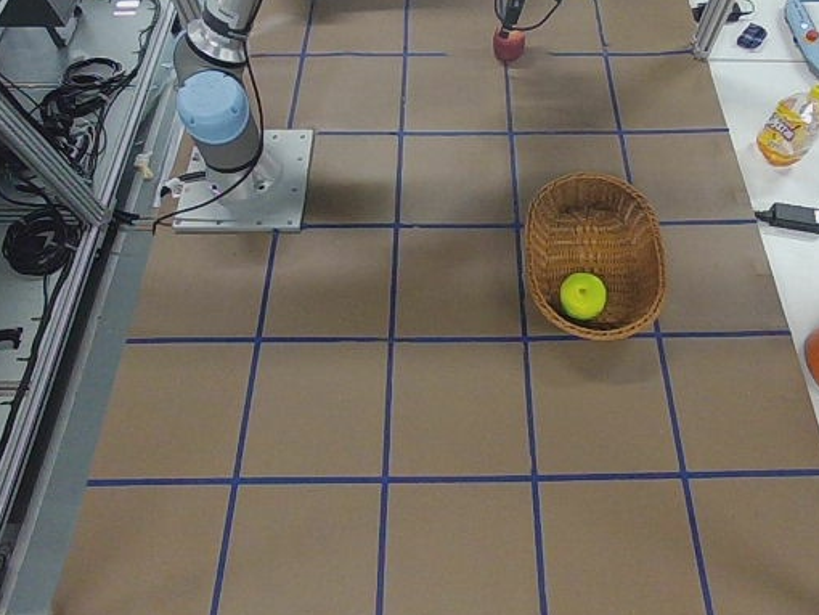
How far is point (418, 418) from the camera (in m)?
0.99
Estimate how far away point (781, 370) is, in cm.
102.8
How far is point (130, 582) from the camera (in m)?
0.88
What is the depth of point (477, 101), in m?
1.35
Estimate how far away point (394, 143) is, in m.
1.28
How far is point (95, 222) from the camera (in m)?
1.96
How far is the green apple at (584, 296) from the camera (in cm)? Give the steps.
Real size ≈ 7.6 cm
Endpoints: (561, 296), (606, 296)
Size in the image = 606 - 561 = 45 px
Focal length ≈ 590 px
Distance = focal length · real size / size in the image = 590 · 7.6 / 45 = 99.6 cm
